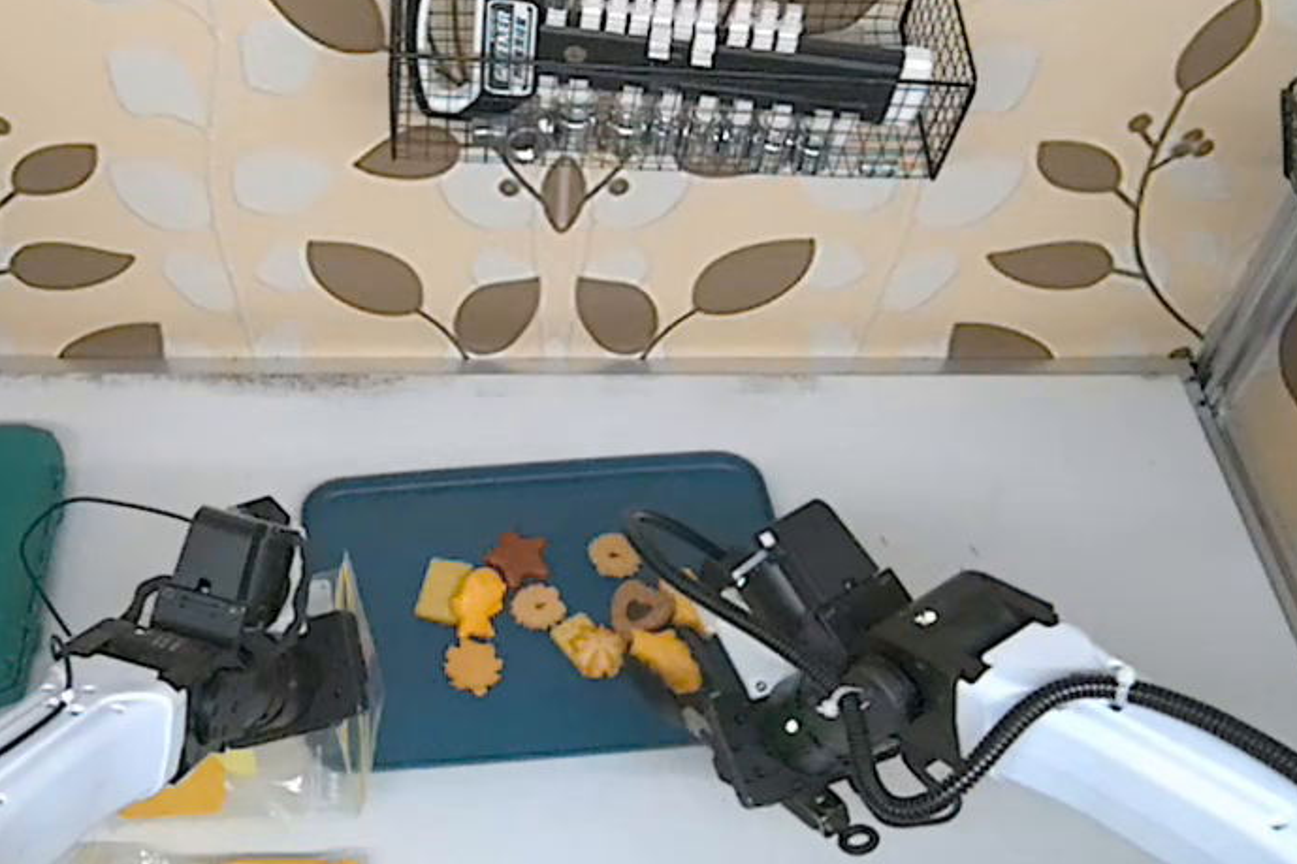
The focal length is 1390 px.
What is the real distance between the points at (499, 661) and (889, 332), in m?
0.496
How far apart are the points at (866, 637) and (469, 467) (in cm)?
54.2
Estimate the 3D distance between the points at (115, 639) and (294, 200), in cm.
55.2
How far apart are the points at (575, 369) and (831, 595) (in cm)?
61.2
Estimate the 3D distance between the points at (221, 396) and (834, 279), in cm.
54.4
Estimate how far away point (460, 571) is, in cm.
106.6
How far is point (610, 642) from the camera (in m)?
1.017
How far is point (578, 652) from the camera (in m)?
1.021
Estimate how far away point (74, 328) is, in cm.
125.2
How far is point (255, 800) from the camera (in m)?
0.919
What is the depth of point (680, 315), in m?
1.226
